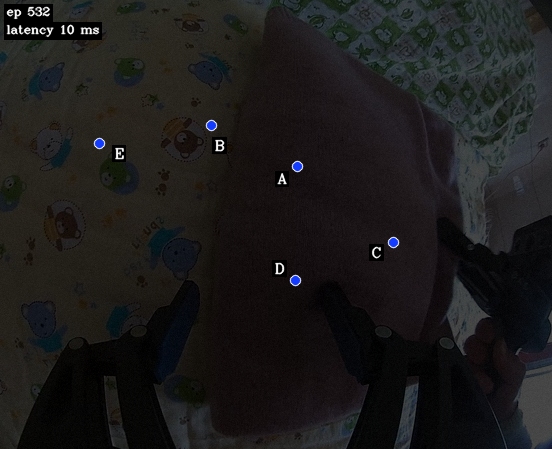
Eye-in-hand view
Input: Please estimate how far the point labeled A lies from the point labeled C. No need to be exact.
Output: My estimate is 8 cm.
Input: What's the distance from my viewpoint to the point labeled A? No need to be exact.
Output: Roughly 12 cm from the viewpoint.
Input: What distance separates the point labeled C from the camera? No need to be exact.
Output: Estimated at 14 cm.
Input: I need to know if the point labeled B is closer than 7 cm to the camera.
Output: no
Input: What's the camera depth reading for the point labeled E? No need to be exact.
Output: 11 cm or so.
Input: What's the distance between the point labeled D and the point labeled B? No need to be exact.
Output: I'd say 12 cm.
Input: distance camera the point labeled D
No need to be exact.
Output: 11 cm or so.
